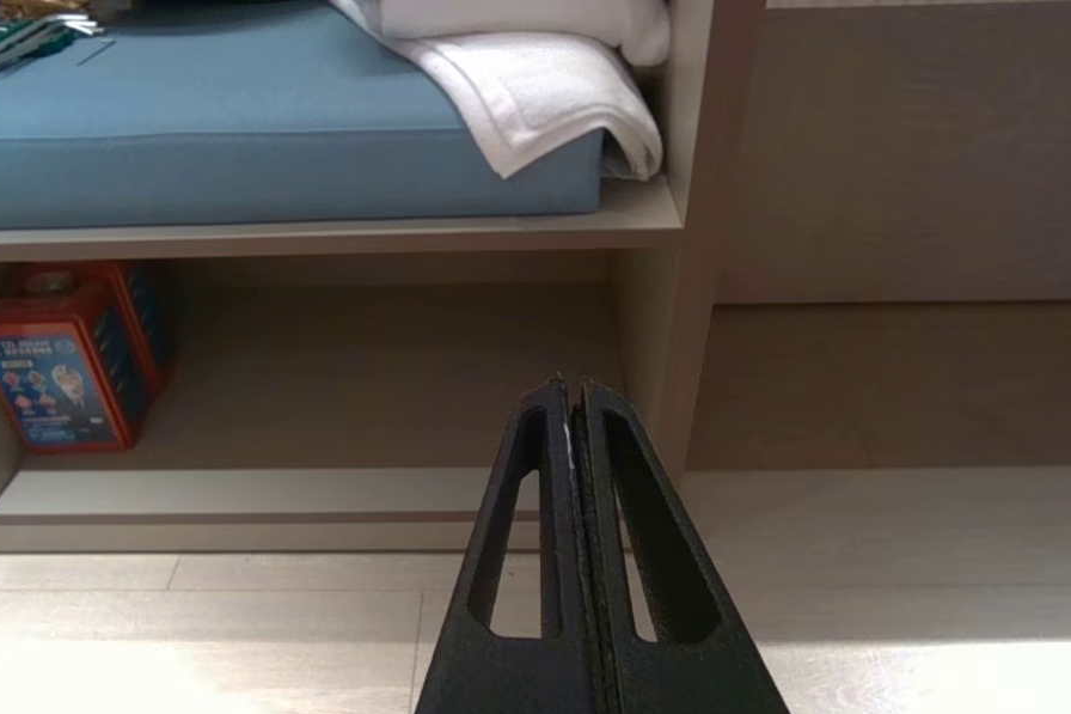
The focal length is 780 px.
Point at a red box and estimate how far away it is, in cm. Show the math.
Pixel: (50, 336)
Opposite edges: (34, 295), (88, 450)
Apparent size = √((88 - 34)² + (450 - 295)²) = 164 px
Actual size ≈ 19.7 cm
Distance from the camera = focal length · actual size / apparent size = 780 · 19.7 / 164 = 93.7 cm
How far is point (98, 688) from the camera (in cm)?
82.6
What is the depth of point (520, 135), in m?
0.627
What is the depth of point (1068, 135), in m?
1.112
